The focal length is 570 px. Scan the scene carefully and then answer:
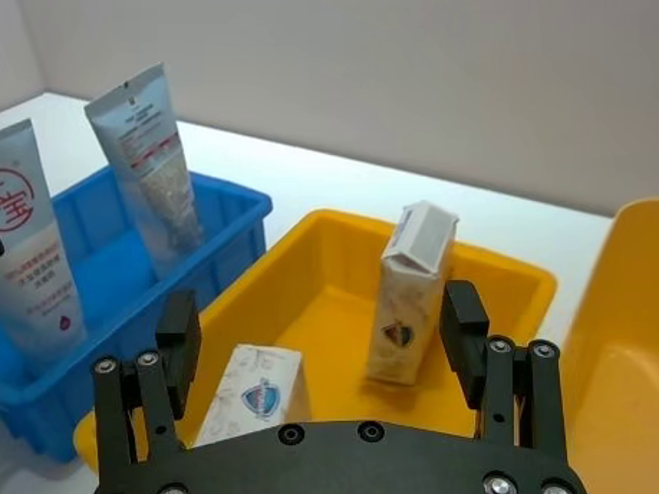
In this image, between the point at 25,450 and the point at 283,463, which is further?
the point at 25,450

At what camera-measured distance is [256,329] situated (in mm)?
387

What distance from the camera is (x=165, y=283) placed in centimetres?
37.2

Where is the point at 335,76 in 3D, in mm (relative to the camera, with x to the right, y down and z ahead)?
(5, -173, 575)

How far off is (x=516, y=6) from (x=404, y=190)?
0.195 meters

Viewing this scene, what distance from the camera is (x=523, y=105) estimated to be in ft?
1.609

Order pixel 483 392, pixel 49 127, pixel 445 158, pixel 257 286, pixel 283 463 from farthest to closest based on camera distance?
pixel 49 127 → pixel 445 158 → pixel 257 286 → pixel 483 392 → pixel 283 463

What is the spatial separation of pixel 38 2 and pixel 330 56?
48.7 cm

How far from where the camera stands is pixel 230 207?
0.466 metres

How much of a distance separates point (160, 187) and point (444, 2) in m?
0.279

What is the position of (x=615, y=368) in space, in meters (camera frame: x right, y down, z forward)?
(0.185, 0.079, 0.375)

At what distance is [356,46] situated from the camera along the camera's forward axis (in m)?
0.541

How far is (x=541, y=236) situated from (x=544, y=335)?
11.5 cm

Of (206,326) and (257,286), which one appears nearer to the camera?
(206,326)

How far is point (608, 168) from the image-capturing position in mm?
483

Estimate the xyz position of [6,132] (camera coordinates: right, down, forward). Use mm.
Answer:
(-189, -67, 319)

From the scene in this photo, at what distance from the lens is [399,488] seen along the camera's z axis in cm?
10.8

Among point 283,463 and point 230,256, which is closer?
point 283,463

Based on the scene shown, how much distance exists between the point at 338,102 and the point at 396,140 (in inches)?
2.92

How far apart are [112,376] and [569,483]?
111 millimetres

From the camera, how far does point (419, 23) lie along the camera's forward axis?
1.625ft

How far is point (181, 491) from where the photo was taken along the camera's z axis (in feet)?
0.360

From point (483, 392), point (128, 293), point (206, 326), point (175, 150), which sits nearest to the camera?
point (483, 392)
